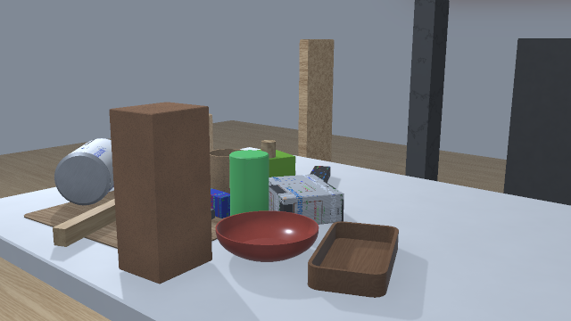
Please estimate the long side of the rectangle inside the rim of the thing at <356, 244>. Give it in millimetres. 130 mm
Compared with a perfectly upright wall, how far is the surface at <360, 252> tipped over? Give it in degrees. 90°
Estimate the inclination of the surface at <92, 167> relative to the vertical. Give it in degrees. 0°
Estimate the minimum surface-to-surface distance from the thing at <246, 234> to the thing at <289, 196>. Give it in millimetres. 22 mm
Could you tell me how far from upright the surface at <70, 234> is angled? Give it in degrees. 0°
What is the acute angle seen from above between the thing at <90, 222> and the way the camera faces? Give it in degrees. 17°
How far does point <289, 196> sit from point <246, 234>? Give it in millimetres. 76 mm
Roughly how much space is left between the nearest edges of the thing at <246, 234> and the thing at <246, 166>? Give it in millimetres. 16 mm
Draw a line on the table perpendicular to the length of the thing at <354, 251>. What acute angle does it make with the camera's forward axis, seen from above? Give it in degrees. 74°
